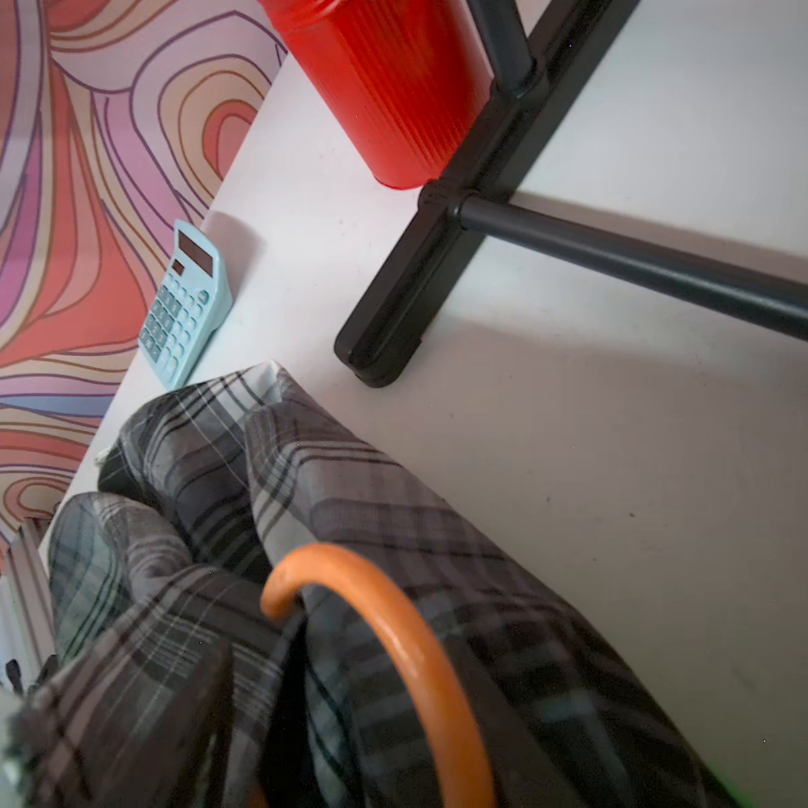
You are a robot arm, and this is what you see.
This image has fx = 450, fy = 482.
Query: how far forward must the claw go to be level with the red cup at (390, 57)
[cm]
Result: approximately 26.6 cm
Query: How far should the fingers shift up or down, in the wrist frame, to be in line with the red cup at (390, 57) (cm)?
Result: up: 14.0 cm
Query: Please say if the red cup at (390, 57) is on the left or right of the tool.
Result: right
